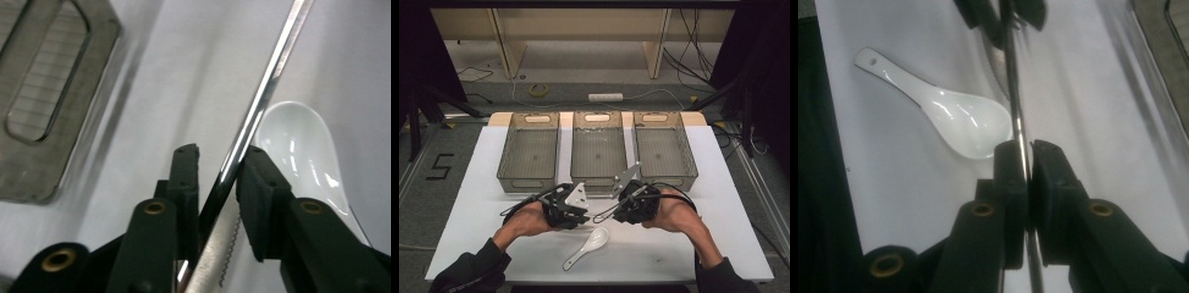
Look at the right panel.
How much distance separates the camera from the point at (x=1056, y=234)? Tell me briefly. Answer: Approximately 72 mm.
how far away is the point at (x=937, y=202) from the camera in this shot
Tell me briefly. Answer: Maybe 198 mm.
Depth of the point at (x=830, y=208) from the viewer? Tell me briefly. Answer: About 238 mm.
